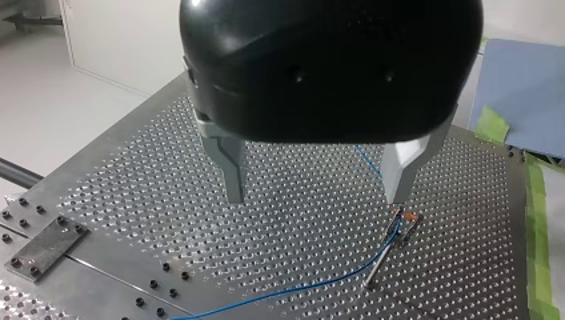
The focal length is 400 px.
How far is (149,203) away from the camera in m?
0.652

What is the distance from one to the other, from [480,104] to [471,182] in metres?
0.306

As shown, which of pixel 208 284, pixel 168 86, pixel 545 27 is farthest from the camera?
pixel 545 27

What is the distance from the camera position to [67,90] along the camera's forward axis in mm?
1941

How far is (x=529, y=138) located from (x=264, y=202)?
0.727m

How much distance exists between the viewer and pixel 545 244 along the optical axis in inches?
30.00

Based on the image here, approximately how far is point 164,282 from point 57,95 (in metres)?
1.699

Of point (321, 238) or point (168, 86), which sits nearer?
point (321, 238)

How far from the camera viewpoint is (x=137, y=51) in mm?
1839

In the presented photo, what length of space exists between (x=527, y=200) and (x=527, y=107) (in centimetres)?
35.5

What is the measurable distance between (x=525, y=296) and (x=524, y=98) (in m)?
0.650

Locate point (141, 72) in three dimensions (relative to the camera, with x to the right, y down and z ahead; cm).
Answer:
(-68.3, -47.0, 191.1)

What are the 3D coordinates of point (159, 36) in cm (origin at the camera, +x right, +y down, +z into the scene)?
(-55.0, -58.5, 175.0)

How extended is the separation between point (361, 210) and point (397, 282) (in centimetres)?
14.9

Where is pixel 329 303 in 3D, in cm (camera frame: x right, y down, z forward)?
(6.1, 18.8, 58.3)

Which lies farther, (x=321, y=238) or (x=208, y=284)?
(x=321, y=238)

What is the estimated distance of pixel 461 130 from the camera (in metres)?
1.009

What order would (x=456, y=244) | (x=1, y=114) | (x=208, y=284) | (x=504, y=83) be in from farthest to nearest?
1. (x=1, y=114)
2. (x=504, y=83)
3. (x=456, y=244)
4. (x=208, y=284)

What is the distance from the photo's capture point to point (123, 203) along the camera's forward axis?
0.643m

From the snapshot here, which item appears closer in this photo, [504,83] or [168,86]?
[168,86]

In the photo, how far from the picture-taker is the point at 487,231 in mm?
756

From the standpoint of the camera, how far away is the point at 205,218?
0.652 metres

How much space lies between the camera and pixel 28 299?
1.654 ft
